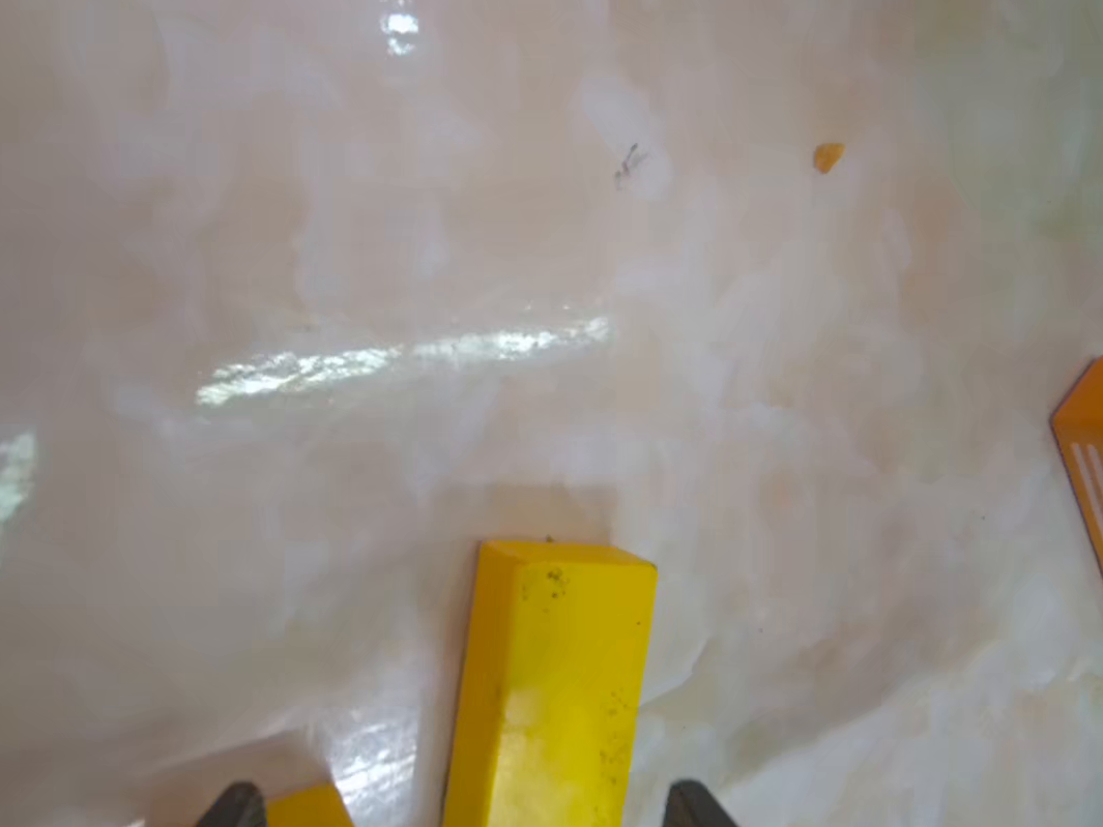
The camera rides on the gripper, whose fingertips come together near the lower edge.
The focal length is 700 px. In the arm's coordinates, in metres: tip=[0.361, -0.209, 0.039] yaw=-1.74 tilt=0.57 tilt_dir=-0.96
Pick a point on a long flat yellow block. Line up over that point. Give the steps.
Long flat yellow block: at (537, 777)
Going straight down, the gripper lands at: (405, 718)
Offset right in the picture ≈ 0.018 m
Offset up in the picture ≈ -0.007 m
Picture right, in the arm's axes = (cos(yaw), sin(yaw)) = (cos(-1.74), sin(-1.74)) = (-0.168, -0.986)
Picture up, in the arm's axes = (-sin(yaw), cos(yaw)) = (0.986, -0.168)
Move = offset right × picture right + offset up × picture up = 0.018 × (-0.168, -0.986) + (-0.007) × (0.986, -0.168) = (-0.010, -0.017) m
New position = tip + move = (0.361, -0.209) + (-0.010, -0.017) = (0.351, -0.226) m
Length of the move = √((-0.010)² + (-0.017)²) = 0.01972 m
Lined up already (within 0.02 m)? 0.01972 < 0.02, so yes
